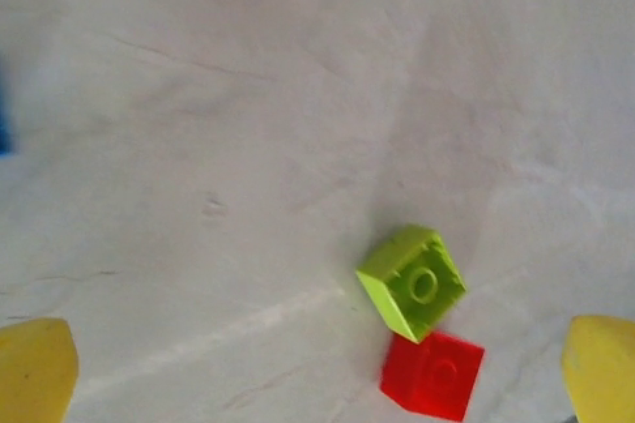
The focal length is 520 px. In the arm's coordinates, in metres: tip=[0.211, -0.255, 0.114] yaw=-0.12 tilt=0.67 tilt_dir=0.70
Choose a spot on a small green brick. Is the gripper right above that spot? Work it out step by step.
Small green brick: pixel (413, 282)
Spot straight below the gripper: (183, 255)
Gap right in the image ≈ 0.083 m
Gap up in the image ≈ -0.015 m
Image right, in the arm's axes = (cos(yaw), sin(yaw)) = (cos(-0.12), sin(-0.12)) = (0.993, -0.120)
Image up, in the arm's axes = (-sin(yaw), cos(yaw)) = (0.120, 0.993)
Move = gap right * image right + gap up * image up = 0.083 * (0.993, -0.120) + (-0.015) * (0.120, 0.993) = (0.081, -0.025) m
New position = tip + move = (0.211, -0.255) + (0.081, -0.025) = (0.292, -0.280) m
Length of the move = sqrt(0.081^2 + (-0.025)^2) = 0.085 m
Lined up (within 0.02 m)? 0.085 >= 0.02, so no
